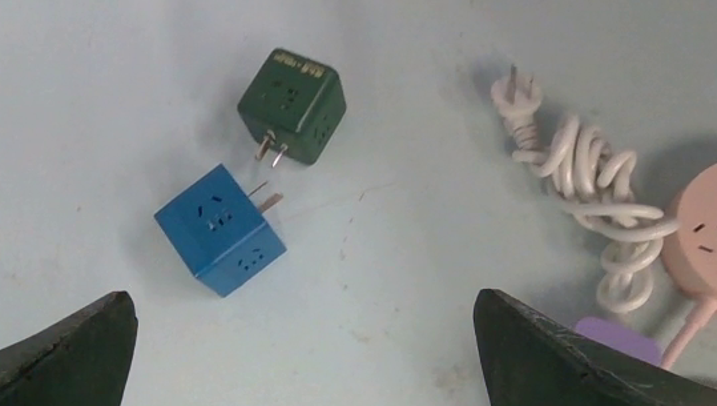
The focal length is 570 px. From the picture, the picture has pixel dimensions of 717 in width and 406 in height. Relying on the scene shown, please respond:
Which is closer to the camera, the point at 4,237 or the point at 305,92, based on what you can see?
the point at 305,92

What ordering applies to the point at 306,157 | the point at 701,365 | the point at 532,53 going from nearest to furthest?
the point at 701,365
the point at 306,157
the point at 532,53

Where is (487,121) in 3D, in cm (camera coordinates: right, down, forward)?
(9.5, -6.0, 43.8)

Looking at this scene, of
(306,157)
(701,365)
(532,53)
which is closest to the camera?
(701,365)

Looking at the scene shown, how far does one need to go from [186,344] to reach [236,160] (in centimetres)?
14.6

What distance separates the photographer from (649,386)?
3.37 inches

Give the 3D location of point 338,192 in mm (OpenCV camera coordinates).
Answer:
(-16, -8, 428)

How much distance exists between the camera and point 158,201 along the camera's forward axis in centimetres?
44.1

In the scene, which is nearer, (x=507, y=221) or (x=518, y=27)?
(x=507, y=221)

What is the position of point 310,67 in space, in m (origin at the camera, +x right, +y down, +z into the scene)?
(-0.034, -0.094, 0.404)

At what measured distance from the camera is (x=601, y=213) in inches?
14.24

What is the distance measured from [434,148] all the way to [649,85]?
16.1 cm

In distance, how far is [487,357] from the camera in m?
0.14

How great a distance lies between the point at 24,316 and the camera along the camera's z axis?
0.42 m

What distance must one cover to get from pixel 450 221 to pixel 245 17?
256 millimetres

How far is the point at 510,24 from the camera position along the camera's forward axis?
46.9 cm

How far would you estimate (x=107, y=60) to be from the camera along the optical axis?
0.50 m

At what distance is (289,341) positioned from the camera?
0.39 meters

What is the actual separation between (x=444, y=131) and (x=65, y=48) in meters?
0.35

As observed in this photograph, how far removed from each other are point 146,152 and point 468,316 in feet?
0.93

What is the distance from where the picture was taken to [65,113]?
1.592 feet

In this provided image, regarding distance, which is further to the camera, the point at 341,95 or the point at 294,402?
the point at 341,95

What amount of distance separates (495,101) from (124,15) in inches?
13.60
